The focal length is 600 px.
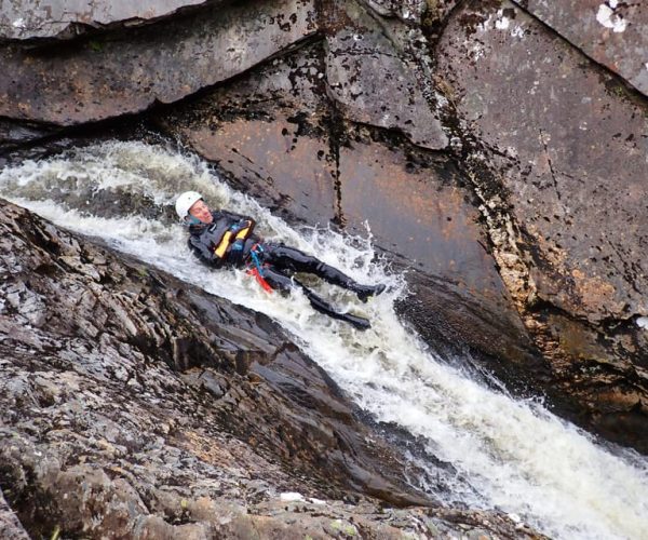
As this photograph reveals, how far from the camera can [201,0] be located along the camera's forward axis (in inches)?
277

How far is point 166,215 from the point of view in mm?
7898

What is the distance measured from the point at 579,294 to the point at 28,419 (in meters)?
5.34

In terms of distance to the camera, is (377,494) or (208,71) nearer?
(377,494)

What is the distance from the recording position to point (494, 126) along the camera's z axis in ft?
22.0

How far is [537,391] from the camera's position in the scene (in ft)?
22.9

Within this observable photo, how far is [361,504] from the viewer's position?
3986mm

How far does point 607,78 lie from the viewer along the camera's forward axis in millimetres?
6207

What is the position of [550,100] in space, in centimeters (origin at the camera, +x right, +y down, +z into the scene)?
(241, -180, 643)

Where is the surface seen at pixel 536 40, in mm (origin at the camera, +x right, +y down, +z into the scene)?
(2260, -2444, 6430)

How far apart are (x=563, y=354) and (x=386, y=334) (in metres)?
1.98

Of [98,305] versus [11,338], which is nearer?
[11,338]

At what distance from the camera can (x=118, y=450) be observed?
371 centimetres

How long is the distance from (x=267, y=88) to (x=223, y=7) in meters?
1.07

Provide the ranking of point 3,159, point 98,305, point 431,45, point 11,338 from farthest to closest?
1. point 3,159
2. point 431,45
3. point 98,305
4. point 11,338

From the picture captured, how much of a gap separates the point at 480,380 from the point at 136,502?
4.65 metres

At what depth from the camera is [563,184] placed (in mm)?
6445

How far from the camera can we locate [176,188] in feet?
26.3

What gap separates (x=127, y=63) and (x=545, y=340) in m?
6.08

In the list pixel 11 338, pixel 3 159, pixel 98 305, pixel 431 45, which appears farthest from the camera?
pixel 3 159

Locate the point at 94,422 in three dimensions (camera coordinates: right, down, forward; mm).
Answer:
(-1464, 975, 3852)

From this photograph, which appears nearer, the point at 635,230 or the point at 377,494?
the point at 377,494

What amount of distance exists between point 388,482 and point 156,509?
2.62m
